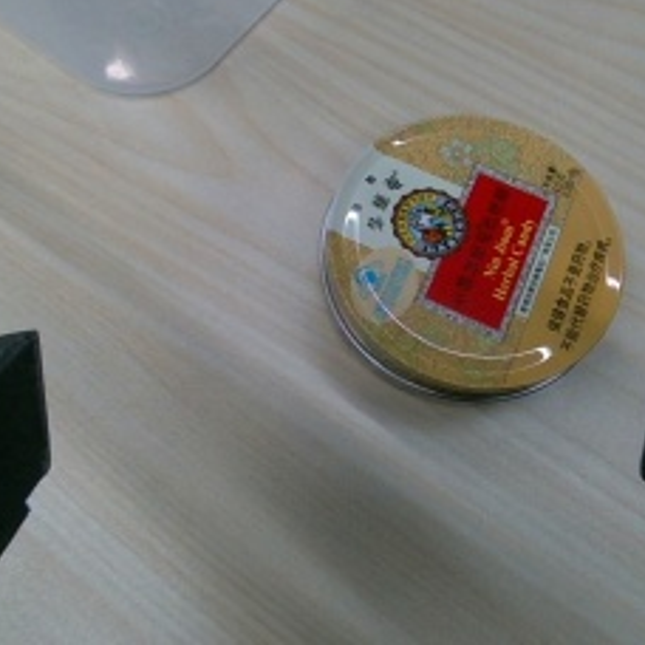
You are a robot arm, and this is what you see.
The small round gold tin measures 7.0 cm across.
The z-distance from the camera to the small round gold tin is 14.2 cm.
